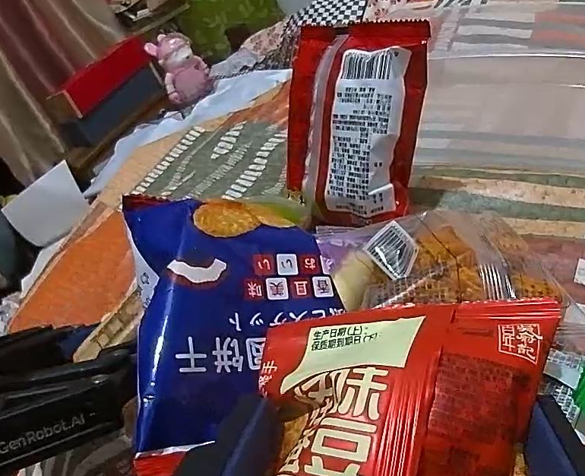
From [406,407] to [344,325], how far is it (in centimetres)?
3.3

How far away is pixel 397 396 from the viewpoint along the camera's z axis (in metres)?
0.094

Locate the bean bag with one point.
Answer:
[409,470]

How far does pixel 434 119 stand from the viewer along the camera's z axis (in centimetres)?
25.5

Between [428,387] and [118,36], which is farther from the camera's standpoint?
[118,36]

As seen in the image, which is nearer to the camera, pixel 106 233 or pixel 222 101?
pixel 106 233

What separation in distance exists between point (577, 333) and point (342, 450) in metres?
0.107

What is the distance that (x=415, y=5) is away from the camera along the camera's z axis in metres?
0.607

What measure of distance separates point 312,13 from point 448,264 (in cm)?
110.6

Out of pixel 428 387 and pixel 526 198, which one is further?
pixel 526 198

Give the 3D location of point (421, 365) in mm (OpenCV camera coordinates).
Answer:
(28, 28, 97)

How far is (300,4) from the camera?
6.014 feet

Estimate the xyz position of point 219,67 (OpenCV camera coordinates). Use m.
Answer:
(-0.209, -0.451, 1.189)

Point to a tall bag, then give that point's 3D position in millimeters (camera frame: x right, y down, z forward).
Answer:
(359,120), at (31, -58, 224)

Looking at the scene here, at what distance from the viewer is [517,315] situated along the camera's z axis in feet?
0.333

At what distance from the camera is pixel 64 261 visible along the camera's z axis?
387 mm

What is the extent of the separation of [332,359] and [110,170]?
916 mm

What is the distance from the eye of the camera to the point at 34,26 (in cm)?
150.8

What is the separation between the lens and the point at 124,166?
1.560ft
